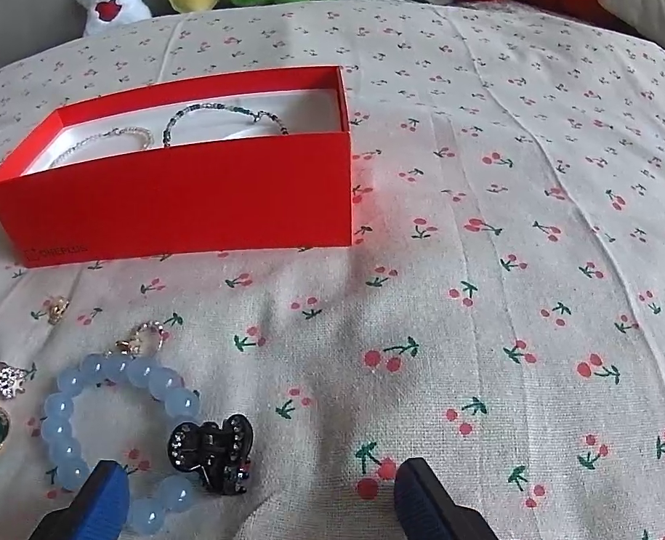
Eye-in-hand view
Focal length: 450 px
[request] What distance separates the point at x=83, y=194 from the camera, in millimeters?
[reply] 178 mm
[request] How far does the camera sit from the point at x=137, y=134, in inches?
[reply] 9.1 in
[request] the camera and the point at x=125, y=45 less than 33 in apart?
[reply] yes
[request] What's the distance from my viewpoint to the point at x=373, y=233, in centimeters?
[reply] 20.5 cm
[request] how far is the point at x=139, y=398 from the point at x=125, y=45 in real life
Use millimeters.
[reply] 439 mm
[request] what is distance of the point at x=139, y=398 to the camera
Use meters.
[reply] 0.143 m
